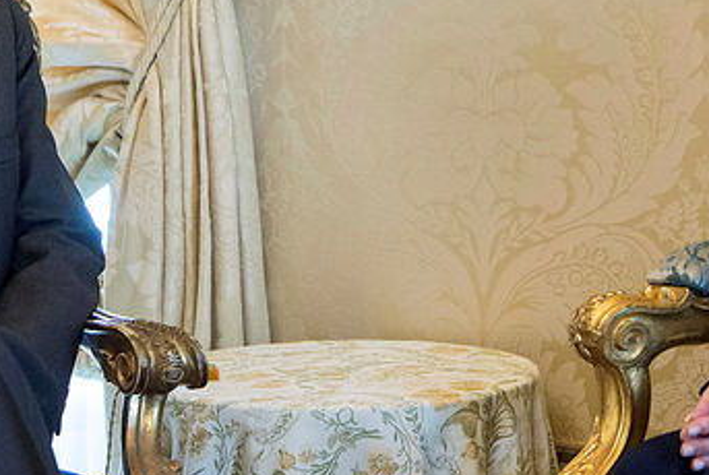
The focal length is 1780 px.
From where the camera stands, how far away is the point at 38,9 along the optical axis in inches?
158

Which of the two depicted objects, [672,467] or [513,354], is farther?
[513,354]

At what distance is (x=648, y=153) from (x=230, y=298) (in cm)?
95

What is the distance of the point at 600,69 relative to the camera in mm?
3521

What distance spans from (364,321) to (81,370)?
0.67 meters

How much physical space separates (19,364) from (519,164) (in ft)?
5.05

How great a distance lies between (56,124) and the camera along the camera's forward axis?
3.97 m

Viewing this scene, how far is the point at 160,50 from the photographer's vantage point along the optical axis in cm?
387

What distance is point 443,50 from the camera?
12.1ft

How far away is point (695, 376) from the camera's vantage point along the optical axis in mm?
3448

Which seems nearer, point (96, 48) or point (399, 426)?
point (399, 426)

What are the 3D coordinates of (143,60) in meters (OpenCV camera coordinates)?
(-0.46, -0.38, 3.87)

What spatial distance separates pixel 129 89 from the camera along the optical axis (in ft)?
12.8

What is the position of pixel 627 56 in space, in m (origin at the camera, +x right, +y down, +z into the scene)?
(0.54, -0.35, 3.49)

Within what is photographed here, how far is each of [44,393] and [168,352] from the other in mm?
176

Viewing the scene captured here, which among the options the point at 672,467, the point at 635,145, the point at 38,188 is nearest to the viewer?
the point at 672,467

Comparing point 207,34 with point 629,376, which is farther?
point 207,34

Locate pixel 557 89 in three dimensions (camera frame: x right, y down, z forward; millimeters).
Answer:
(407, -297, 3574)

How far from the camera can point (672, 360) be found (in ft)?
11.4

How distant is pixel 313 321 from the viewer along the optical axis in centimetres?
396

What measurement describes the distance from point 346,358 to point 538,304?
46 centimetres

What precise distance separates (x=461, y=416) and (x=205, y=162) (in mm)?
1053

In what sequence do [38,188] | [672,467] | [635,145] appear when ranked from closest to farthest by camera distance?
1. [672,467]
2. [38,188]
3. [635,145]
